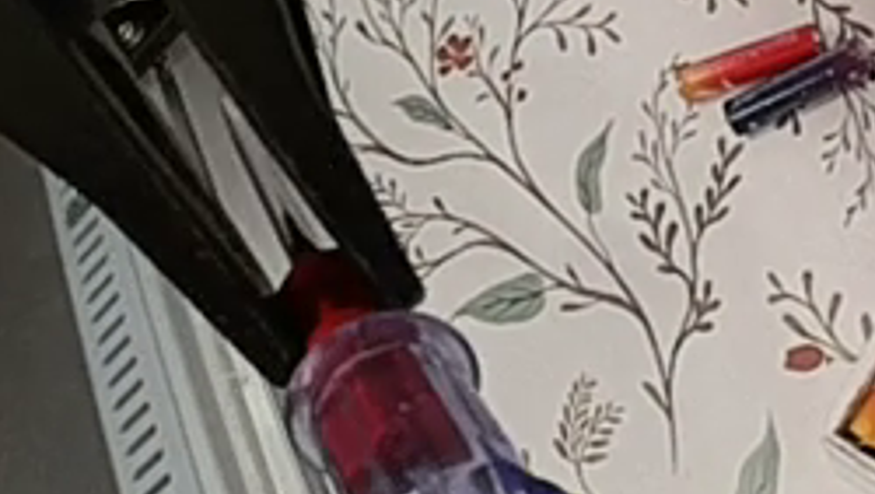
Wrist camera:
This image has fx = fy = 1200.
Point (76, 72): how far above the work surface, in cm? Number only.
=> 21.1
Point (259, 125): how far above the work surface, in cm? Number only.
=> 19.3
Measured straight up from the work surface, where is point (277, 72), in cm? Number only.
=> 19.3
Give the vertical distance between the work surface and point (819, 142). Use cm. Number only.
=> 0.0
